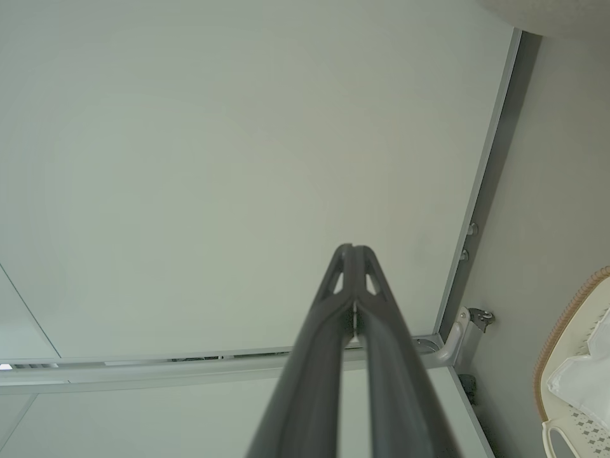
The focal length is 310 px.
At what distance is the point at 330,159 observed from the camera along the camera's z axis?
69.7 cm

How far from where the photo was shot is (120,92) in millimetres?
629

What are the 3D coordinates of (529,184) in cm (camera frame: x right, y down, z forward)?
(49.1, -9.7, 62.6)

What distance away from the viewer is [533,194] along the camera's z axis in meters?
0.615

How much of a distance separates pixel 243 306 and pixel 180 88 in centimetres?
56.9

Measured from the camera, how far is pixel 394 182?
2.366 feet

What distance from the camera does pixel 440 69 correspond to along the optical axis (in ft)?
1.951

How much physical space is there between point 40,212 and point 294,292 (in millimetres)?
619

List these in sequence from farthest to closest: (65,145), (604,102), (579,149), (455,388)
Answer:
(455,388)
(65,145)
(579,149)
(604,102)

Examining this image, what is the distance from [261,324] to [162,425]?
328 millimetres

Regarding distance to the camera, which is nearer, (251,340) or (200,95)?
(200,95)

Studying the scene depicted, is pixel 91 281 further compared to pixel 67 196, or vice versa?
pixel 91 281

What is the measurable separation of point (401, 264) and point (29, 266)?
94.4 centimetres

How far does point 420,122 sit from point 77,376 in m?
1.086

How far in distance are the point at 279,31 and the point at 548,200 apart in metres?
0.618

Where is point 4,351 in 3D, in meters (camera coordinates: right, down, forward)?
(-0.839, 0.342, 0.931)

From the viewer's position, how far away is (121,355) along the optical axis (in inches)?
39.76

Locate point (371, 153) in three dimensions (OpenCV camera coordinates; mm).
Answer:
(150, -169, 688)

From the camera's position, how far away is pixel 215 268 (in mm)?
840

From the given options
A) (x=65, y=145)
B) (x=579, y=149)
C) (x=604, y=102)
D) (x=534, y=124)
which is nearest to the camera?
(x=604, y=102)

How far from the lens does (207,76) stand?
61.5 centimetres

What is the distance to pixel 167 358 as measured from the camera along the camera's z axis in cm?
102.3
